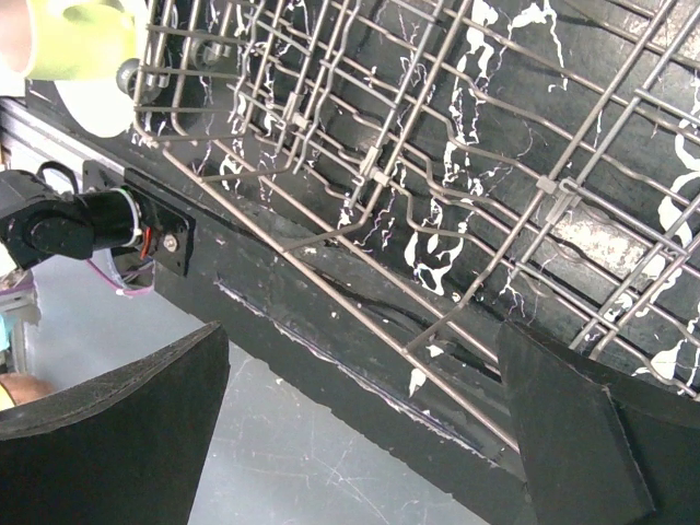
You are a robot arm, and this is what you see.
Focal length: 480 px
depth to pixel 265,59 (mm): 388
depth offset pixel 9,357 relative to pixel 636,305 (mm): 604
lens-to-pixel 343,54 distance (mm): 350
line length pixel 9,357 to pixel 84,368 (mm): 258
